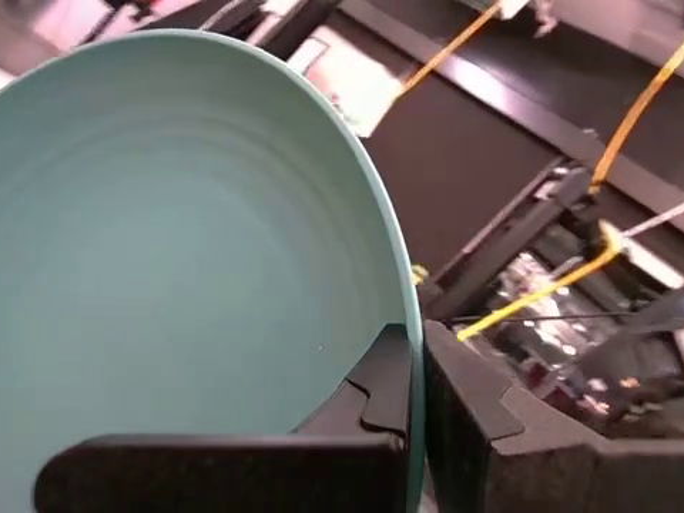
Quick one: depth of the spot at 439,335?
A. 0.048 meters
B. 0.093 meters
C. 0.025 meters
B. 0.093 meters
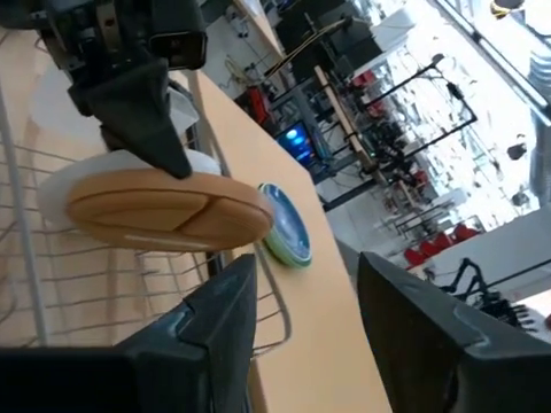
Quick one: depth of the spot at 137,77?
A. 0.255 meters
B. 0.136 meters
A. 0.255 meters
